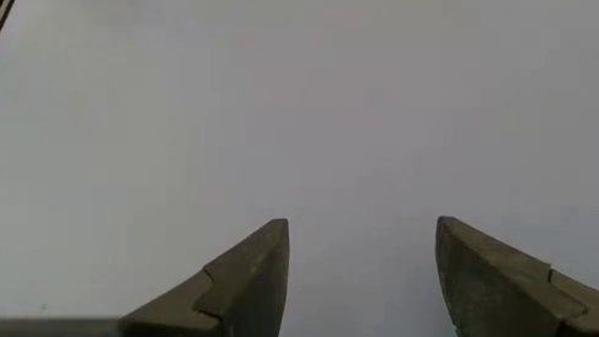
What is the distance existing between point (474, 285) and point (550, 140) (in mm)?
77

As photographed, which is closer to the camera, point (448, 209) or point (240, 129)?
point (448, 209)

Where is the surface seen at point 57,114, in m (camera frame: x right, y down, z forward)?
(-0.135, -0.030, 0.232)

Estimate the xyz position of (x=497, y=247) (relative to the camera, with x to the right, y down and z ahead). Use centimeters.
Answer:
(4.2, 1.7, 8.2)

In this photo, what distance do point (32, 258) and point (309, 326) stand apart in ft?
0.432

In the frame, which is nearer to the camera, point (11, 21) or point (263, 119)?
point (263, 119)

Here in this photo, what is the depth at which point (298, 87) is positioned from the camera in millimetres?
183

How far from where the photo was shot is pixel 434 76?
0.161 metres

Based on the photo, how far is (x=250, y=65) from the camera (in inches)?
7.92

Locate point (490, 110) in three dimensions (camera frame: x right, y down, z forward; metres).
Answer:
(0.071, -0.022, 0.145)

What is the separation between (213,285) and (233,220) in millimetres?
87

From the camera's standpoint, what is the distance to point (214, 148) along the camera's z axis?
0.180 metres

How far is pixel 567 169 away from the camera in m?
0.125

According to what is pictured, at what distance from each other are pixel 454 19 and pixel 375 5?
0.131 ft

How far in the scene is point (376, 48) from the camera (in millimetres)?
180

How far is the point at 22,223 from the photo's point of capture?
19.5cm

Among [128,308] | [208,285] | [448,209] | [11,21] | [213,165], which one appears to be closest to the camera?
[208,285]

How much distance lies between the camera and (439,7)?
18.0 cm

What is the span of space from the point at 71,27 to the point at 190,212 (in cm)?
19.5

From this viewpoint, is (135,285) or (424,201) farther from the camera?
(135,285)

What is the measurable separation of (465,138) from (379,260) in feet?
0.179

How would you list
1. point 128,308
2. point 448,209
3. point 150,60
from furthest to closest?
point 150,60
point 128,308
point 448,209

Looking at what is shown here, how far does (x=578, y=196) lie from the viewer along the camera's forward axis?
4.71 inches
